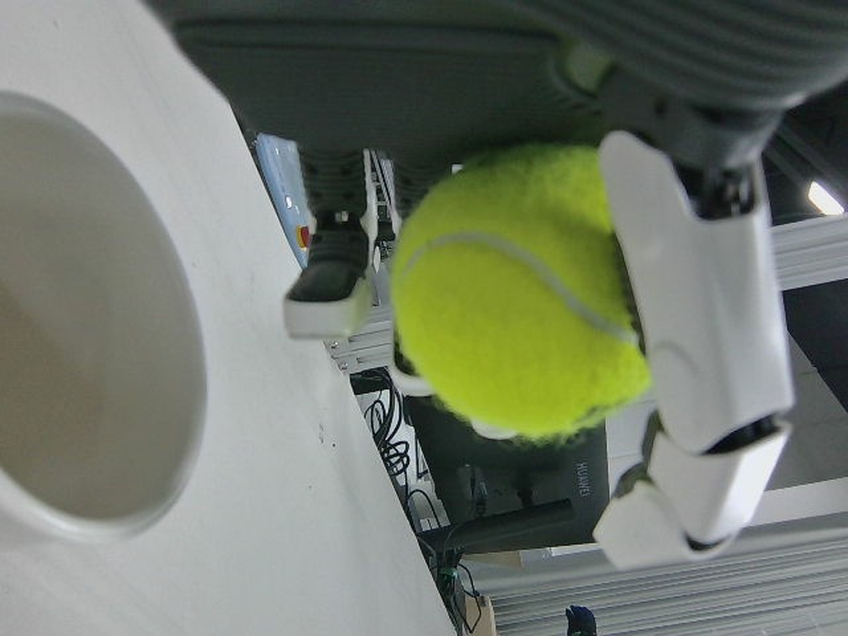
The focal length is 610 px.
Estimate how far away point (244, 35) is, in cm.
8.2
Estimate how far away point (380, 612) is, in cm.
65.9
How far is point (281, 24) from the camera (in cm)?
8.0
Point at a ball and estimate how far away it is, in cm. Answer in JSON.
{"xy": [525, 306], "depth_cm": 9.8}
